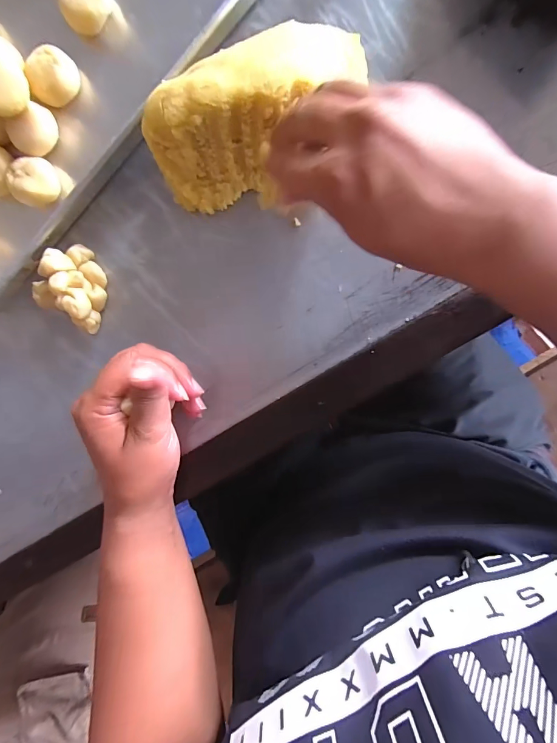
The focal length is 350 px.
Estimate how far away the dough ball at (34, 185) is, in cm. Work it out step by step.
Edge pixels: (6, 182), (60, 182)
True span ≈ 4.6 cm
Span in pixels = 60 − 6 = 54 px
Distance = focal length × true span / span in pixels = 350 × 4.6 / 54 = 29.8 cm
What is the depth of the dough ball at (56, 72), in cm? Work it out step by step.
Edge pixels: (53, 45), (53, 108)
True span ≈ 5.1 cm
Span in pixels = 108 − 45 = 63 px
Distance = focal length × true span / span in pixels = 350 × 5.1 / 63 = 28.3 cm
